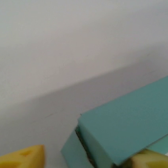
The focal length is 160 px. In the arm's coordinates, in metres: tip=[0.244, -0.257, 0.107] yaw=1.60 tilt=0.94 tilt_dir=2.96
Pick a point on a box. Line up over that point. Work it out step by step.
Box: at (146, 114)
Going straight down, the gripper lands at: (84, 152)
Offset right in the picture ≈ 0.034 m
Offset up in the picture ≈ 0.021 m
Picture right, in the arm's axes = (cos(yaw), sin(yaw)) = (cos(1.60), sin(1.60)) = (-0.029, 1.000)
Picture up, in the arm's axes = (-sin(yaw), cos(yaw)) = (-1.000, -0.029)
Move = offset right × picture right + offset up × picture up = 0.034 × (-0.029, 1.000) + 0.021 × (-1.000, -0.029) = (-0.022, 0.033) m
Target = tip + move = (0.244, -0.257) + (-0.022, 0.033) = (0.222, -0.224) m
Distance to move = √((-0.022)² + 0.033²) = 0.040 m
Lined up before moving (within 0.02 m)? 0.040 ≥ 0.02, so no
